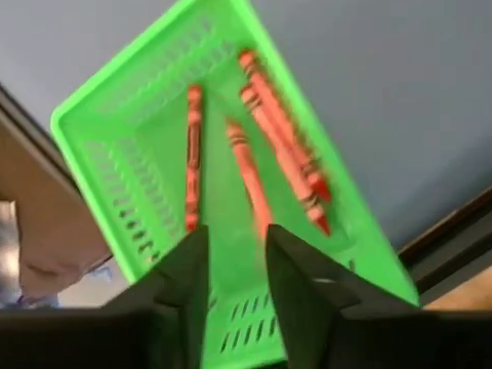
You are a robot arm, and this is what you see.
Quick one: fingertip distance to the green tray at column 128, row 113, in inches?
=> roughly 4.8 in
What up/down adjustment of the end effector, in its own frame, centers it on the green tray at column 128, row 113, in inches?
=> up by 1.0 in
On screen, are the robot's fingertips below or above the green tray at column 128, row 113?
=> below
